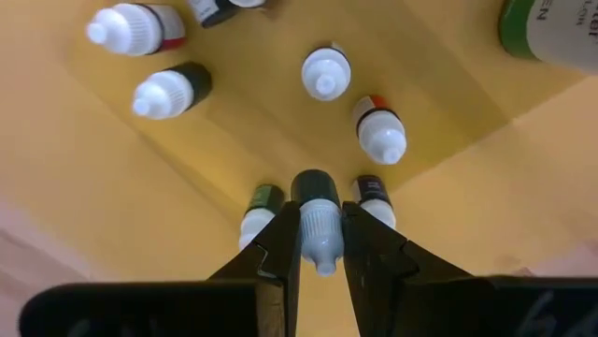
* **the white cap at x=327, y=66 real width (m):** 0.017
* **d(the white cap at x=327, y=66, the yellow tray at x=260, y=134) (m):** 0.067
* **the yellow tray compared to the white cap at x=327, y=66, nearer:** white cap
